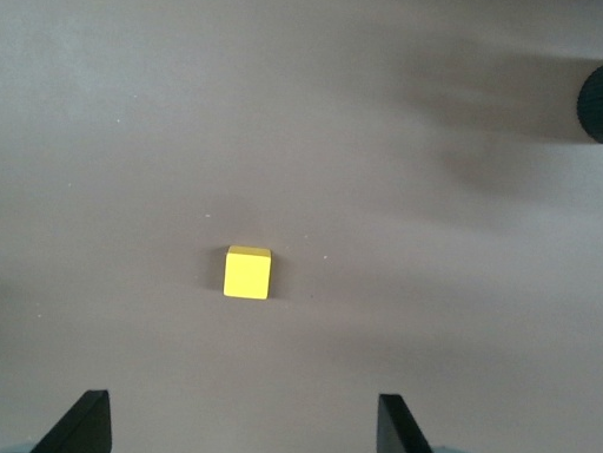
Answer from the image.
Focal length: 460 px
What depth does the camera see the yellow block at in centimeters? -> roughly 51.2cm
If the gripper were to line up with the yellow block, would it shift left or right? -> left
